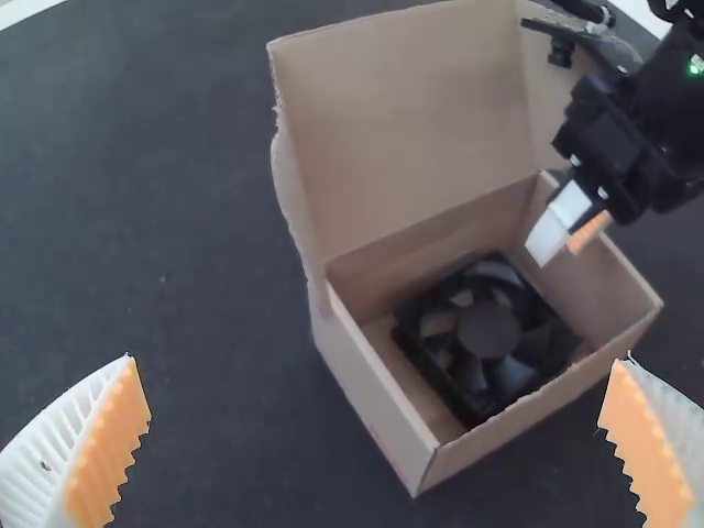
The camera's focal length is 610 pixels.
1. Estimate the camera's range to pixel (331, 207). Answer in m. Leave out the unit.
0.329
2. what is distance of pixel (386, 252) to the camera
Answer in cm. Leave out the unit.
36.9
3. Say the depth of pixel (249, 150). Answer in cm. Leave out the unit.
51.8
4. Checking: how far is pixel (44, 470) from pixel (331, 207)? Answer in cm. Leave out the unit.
25.5
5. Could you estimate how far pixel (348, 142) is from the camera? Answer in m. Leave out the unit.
0.313
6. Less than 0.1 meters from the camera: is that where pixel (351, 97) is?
No
